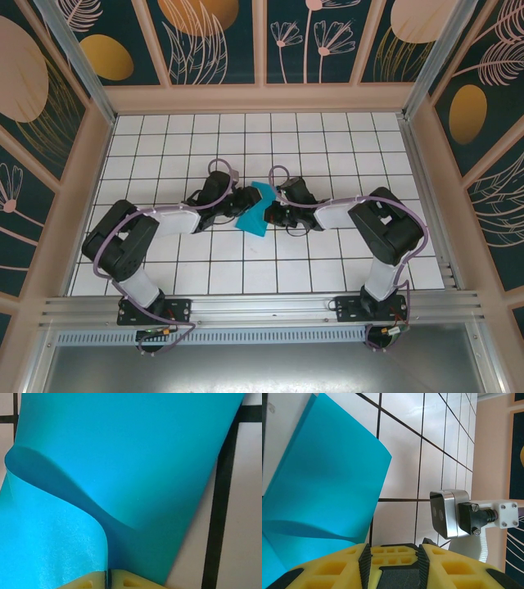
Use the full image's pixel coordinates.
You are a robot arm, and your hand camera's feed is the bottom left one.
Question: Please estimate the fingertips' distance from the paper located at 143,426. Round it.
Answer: 2in

